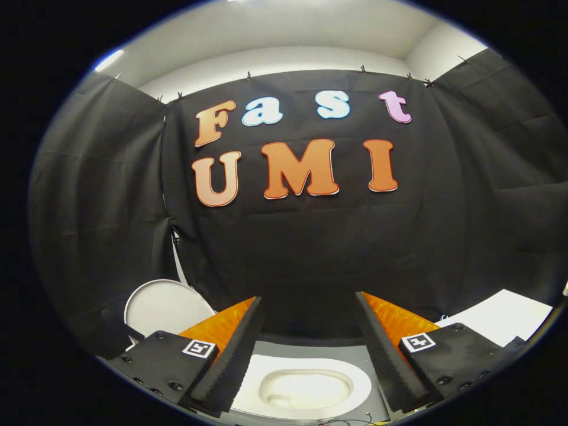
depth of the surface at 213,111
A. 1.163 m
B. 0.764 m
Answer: A
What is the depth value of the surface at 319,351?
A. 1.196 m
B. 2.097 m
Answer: A
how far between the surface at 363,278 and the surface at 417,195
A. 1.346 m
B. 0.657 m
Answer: B
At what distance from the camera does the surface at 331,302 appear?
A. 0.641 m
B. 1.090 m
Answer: B
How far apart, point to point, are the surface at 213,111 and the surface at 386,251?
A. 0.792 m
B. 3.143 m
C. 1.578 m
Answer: C
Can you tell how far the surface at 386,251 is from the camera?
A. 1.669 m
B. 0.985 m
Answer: B
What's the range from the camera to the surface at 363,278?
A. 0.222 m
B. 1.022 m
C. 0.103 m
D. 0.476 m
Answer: B
